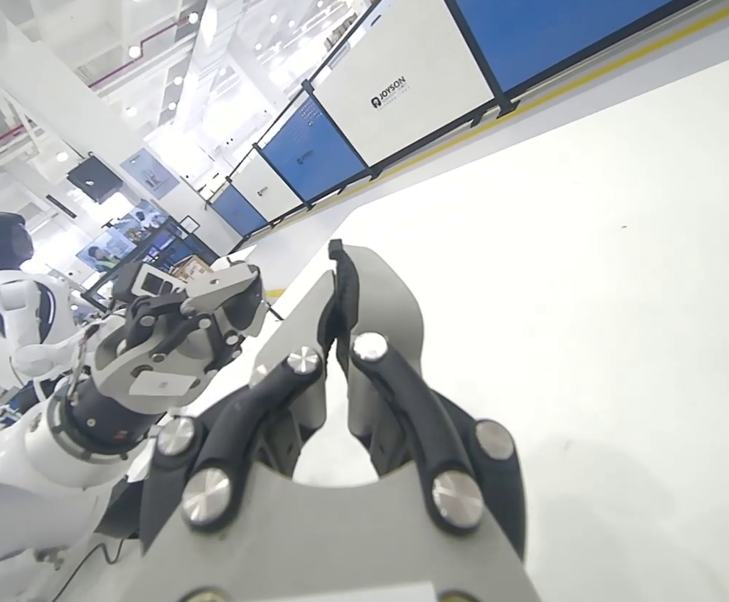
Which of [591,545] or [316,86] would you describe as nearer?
[591,545]

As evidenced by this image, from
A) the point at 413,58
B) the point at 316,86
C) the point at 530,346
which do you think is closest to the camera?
the point at 530,346

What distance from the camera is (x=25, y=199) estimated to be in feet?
17.861

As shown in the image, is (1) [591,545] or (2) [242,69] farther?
(2) [242,69]

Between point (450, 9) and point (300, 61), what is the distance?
5.443 meters

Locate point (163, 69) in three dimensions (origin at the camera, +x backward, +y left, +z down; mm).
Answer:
(-5611, 3850, -4445)

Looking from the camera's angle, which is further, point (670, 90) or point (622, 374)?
point (670, 90)

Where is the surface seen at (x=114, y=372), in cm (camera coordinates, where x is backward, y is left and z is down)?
(-21.1, 16.8, 4.8)

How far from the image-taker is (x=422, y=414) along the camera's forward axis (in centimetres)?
7.2

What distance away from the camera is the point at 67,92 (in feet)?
13.319

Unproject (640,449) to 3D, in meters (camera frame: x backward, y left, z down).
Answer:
(-0.174, -0.133, 0.071)

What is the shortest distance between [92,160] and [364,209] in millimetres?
5685

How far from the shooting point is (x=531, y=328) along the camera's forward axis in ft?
0.842

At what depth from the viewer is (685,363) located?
185 millimetres

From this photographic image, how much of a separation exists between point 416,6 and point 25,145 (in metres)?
7.115

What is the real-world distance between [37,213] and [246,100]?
4.517 meters

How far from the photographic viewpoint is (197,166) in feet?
19.987

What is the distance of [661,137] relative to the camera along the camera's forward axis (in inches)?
11.81

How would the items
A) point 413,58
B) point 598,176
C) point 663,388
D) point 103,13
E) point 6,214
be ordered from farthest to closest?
point 103,13, point 413,58, point 6,214, point 598,176, point 663,388

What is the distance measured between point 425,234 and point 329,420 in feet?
0.911

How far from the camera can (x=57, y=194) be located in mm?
5474

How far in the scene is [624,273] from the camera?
0.239m

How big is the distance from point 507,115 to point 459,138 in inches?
13.91
